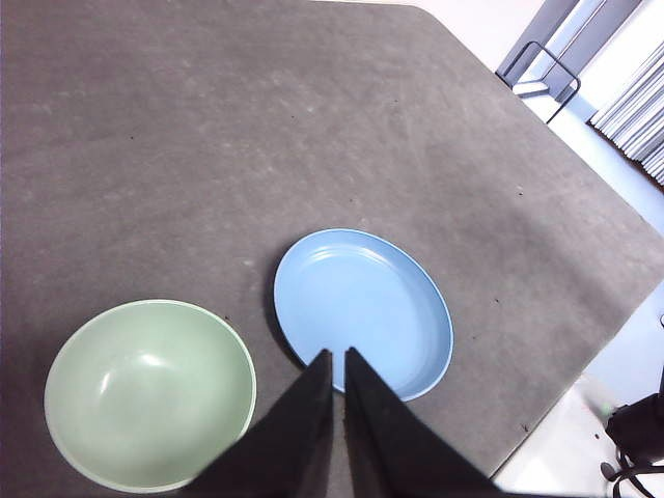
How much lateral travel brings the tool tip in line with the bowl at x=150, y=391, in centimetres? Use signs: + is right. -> -15.0
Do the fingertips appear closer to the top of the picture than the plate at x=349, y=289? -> no
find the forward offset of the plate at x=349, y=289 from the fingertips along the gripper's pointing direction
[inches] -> 13.9
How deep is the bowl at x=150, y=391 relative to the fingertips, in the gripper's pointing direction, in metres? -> 0.204
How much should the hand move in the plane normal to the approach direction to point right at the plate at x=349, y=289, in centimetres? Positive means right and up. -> [0.9, -14.7]
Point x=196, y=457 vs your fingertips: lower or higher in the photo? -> lower
